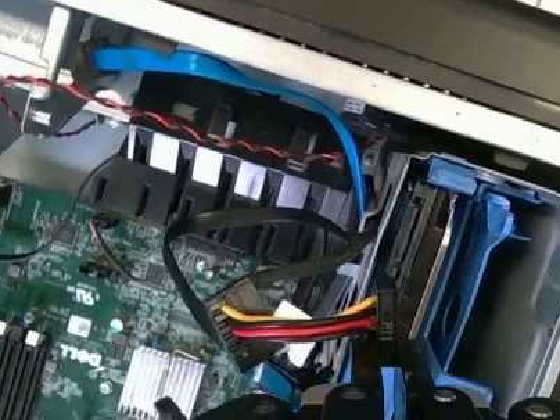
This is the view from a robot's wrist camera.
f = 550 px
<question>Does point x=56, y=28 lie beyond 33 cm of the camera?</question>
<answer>no</answer>
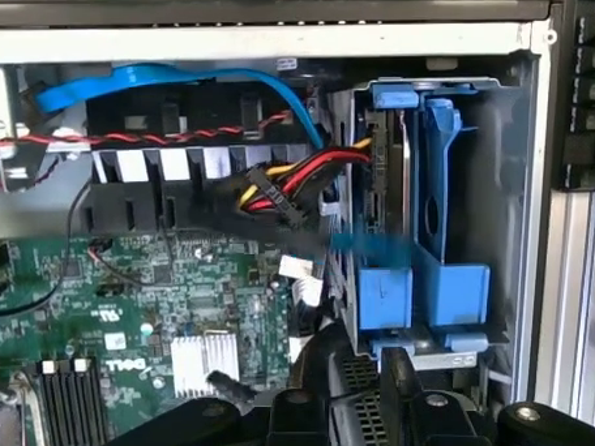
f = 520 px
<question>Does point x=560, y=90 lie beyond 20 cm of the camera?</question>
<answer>yes</answer>
